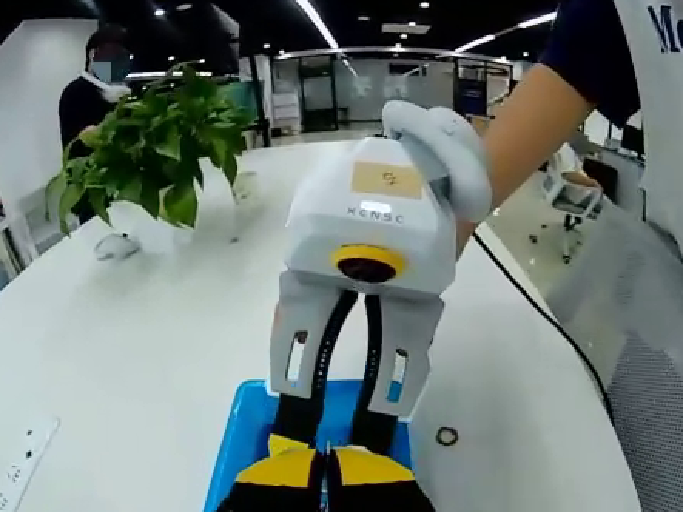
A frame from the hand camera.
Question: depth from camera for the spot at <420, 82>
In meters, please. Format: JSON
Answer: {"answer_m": 5.531}

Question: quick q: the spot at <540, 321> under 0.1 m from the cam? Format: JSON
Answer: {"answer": false}

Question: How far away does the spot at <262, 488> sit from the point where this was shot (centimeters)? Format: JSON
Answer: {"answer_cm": 7.2}

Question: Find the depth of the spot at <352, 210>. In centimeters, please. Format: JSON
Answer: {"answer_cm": 11.3}

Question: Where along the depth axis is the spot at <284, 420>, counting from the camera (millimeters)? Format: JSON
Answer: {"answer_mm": 146}

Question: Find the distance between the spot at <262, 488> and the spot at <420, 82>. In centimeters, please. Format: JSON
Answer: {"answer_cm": 663.9}

